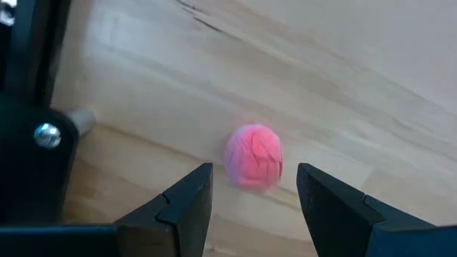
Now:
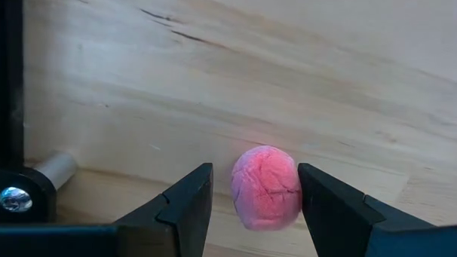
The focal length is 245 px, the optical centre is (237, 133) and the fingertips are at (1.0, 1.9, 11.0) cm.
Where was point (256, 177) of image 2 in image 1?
[248, 146]
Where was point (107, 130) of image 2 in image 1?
[126, 93]
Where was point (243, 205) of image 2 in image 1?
[234, 166]
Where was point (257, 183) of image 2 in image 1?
[248, 150]
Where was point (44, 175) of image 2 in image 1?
[72, 121]
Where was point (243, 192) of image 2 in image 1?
[235, 156]
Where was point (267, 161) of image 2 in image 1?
[258, 135]
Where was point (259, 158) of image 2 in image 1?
[251, 132]
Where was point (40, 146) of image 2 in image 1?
[65, 99]
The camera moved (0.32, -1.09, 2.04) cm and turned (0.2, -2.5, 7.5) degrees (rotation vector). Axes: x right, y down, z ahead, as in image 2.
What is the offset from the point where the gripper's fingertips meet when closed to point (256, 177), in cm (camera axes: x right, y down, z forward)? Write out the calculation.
In image 1: (248, 146)
Lens distortion: small
Without the rotation = (248, 146) rotated by (-0.2, 2.5, -7.5) degrees = (260, 145)
Shift in y = 145 − 177 = -32 px
Pixels from centre = 145 − 133 = 12 px
Depth = (focal length × move down − pixels from centre × move ahead) ÷ shift = (245 × (-1.09) − 12 × 2.04) ÷ (-32) = (-267.05 − 24.48) ÷ (-32) = -291.53 ÷ (-32) = 9.1 cm
Right of the camera = (x − centre x) × depth ÷ focal length = (256 − 237) × 9.1 ÷ 245 = 0.7 cm
Down from the camera = (y − centre y) × depth ÷ focal length = (177 − 133) × 9.1 ÷ 245 = 1.6 cm
From the fingertips = (right, down, depth) − fingertips = (0.7, 1.6, 9.1) − (1.0, 1.9, 11.0) = (-0.3, -0.3, -1.9) cm
Would the fingertips close on that exact spot? yes
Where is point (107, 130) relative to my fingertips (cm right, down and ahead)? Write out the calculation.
In image 1: (126, 93)
Lens distortion: small
Without the rotation = (126, 93) rotated by (-0.2, 2.5, -7.5) degrees = (135, 108)
Shift in x = 135 − 107 = 28 px
Pixels from centre = 135 − 237 = -102 px
Depth = (focal length × move right − pixels from centre × move ahead) ÷ shift = (245 × 0.32 − (-102) × 2.04) ÷ 28 = (78.4 − (-208.08)) ÷ 28 = 286.48 ÷ 28 = 10.2 cm
Right of the camera = (x − centre x) × depth ÷ focal length = (107 − 237) × 10.2 ÷ 245 = -5.4 cm
Down from the camera = (y − centre y) × depth ÷ focal length = (130 − 133) × 10.2 ÷ 245 = -0.1 cm
From the fingertips = (right, down, depth) − fingertips = (-5.4, -0.1, 10.2) − (1.0, 1.9, 11.0) = (-6.4, -2.0, -0.8) cm
Would the fingertips close on that exact spot? no
